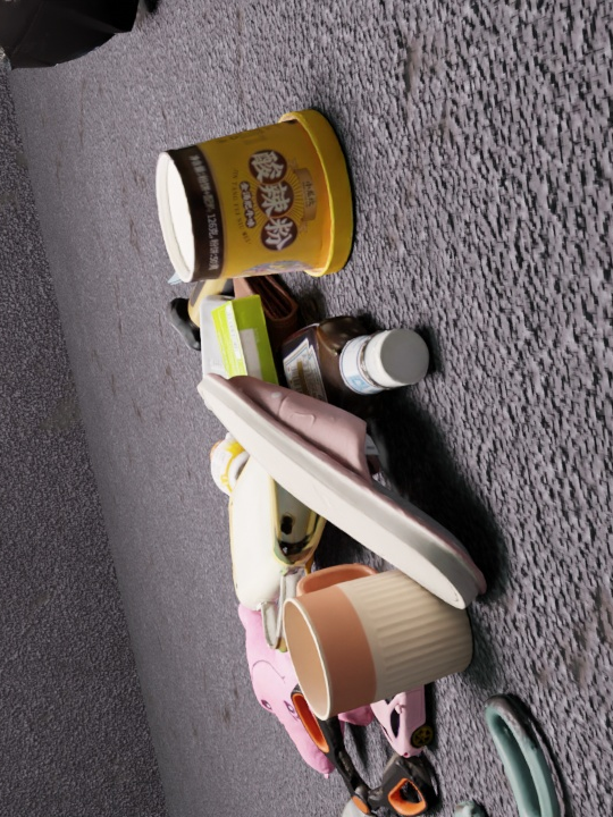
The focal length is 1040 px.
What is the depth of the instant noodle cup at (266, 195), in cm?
74.4
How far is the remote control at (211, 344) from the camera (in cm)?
102.4
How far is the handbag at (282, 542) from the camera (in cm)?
91.3
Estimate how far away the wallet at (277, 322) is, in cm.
91.8
